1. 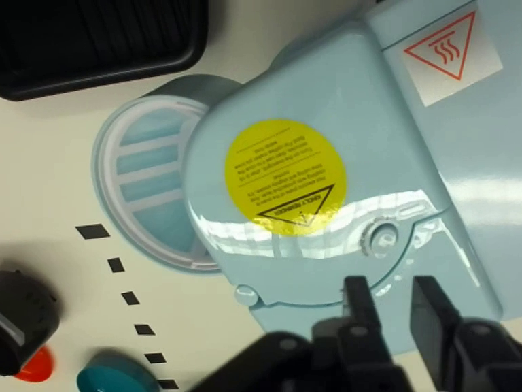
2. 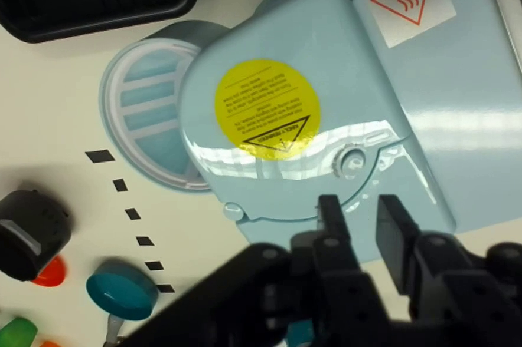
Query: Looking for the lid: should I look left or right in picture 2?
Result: Right.
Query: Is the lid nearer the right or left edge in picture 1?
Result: Right.
